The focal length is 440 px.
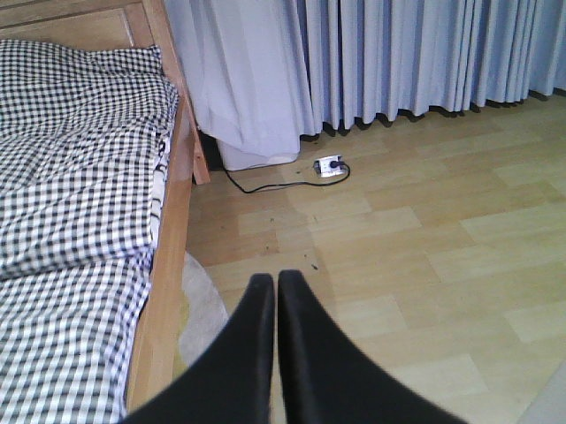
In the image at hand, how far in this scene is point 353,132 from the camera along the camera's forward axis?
2.081 metres

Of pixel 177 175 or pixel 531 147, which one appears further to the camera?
pixel 531 147

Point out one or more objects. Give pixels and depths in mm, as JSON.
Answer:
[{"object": "bed", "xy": [79, 203], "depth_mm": 834}]

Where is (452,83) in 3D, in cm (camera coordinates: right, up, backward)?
(79.1, 48.5, -195.8)

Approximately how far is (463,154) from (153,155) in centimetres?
131.6

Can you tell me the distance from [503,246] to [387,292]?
0.408 m

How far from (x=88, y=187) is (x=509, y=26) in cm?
180.9

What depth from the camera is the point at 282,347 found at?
0.107 metres

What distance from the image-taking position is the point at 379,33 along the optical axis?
72.41 inches

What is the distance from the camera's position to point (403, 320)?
3.917 ft

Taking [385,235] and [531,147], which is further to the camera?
[531,147]

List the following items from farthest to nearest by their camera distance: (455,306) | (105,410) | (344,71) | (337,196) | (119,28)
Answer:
(344,71) > (337,196) > (119,28) > (455,306) > (105,410)

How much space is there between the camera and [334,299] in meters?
1.280

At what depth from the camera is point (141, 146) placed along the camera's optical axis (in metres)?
1.008

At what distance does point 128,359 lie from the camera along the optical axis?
690mm

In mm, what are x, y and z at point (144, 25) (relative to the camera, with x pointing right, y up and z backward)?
(-442, 576, -1514)

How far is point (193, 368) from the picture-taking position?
0.245 feet

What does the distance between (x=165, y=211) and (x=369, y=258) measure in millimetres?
683
